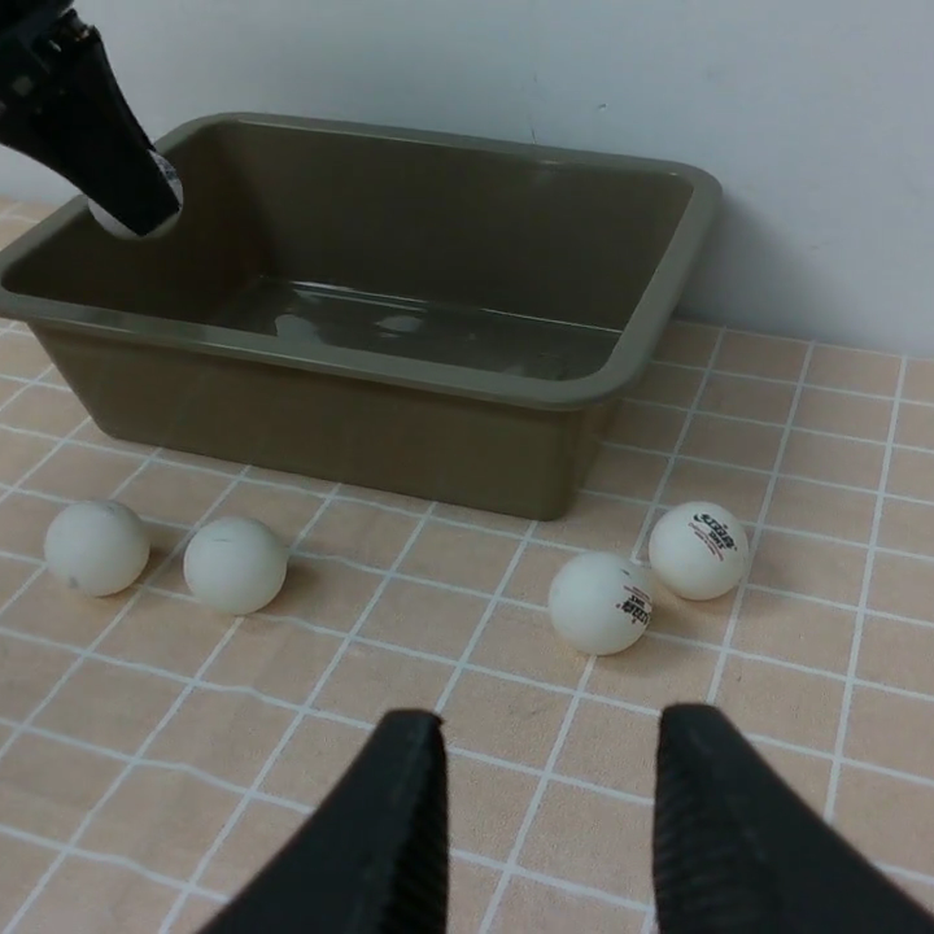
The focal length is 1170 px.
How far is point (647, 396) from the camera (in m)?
0.608
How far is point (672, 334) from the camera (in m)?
0.655
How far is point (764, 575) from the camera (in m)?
0.498
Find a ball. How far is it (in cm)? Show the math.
Position in the image: (599, 601)
Opposite edges: (548, 603), (651, 603)
Apparent size = 651 - 548 = 103 px
Actual size ≈ 4.0 cm
Distance from the camera = focal length × actual size / apparent size = 1170 × 4.0 / 103 = 45.4 cm
